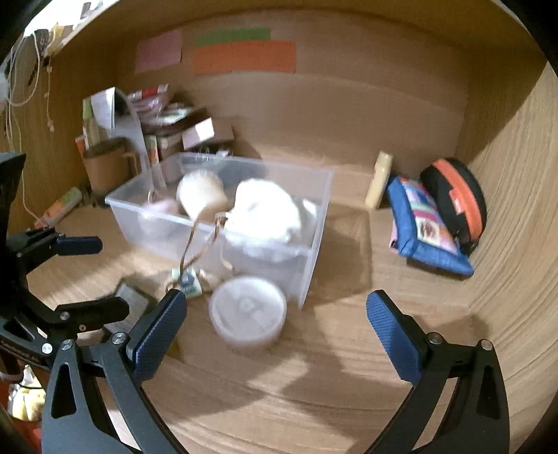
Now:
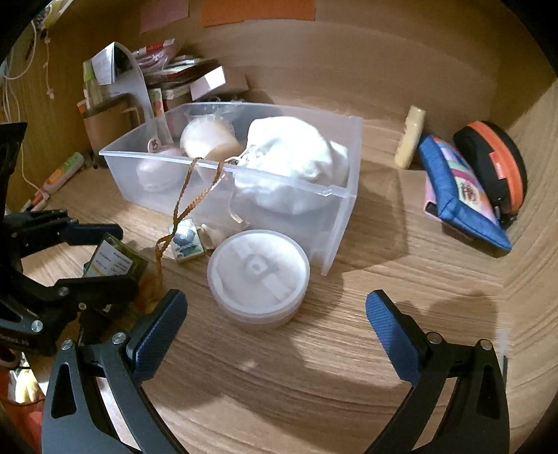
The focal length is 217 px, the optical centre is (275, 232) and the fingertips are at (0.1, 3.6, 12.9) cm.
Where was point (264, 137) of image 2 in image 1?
[248, 199]
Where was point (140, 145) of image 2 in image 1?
[140, 195]
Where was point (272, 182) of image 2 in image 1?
[255, 240]
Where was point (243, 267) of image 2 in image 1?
[236, 305]
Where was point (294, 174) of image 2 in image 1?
[271, 239]
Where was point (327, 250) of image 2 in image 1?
[300, 291]
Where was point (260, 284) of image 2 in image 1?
[250, 318]
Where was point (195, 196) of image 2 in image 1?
[197, 250]
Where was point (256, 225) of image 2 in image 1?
[244, 271]
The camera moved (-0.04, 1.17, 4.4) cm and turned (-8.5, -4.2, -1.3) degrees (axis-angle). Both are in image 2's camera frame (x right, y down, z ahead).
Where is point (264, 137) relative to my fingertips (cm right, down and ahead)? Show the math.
Same point in image 1: (248, 199)
Lens distortion: too large to triangulate
Depth ≈ 16.6 cm
Right of the camera ≈ -0.9 cm
Down from the camera ≈ -7.9 cm
Offset = (right, down, depth) − fingertips = (-0.9, -7.9, 16.6) − (0.1, 3.6, 12.9) = (-1.0, -11.5, 3.7) cm
Between the fingers? no
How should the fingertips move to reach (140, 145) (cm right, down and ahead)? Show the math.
Same point in image 1: (140, 195)
Lens distortion: too large to triangulate
Depth ≈ 21.9 cm
Right of the camera ≈ -17.1 cm
Down from the camera ≈ -11.1 cm
Offset = (right, down, depth) − fingertips = (-17.1, -11.1, 21.9) − (0.1, 3.6, 12.9) = (-17.2, -14.7, 9.0) cm
Between the fingers? no
